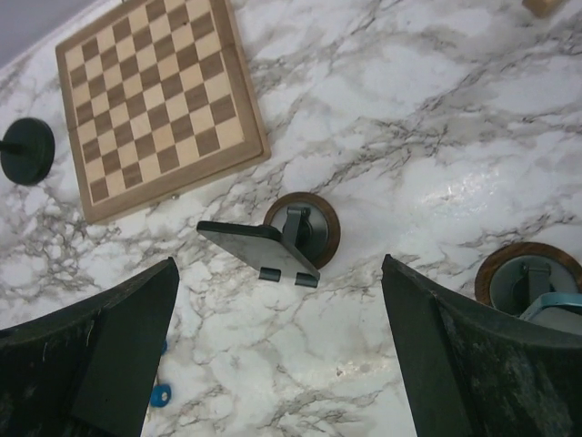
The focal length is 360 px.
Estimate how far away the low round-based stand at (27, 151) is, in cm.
57.7
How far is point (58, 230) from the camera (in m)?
0.556
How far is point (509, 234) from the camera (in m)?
0.343
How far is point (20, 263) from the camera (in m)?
0.583
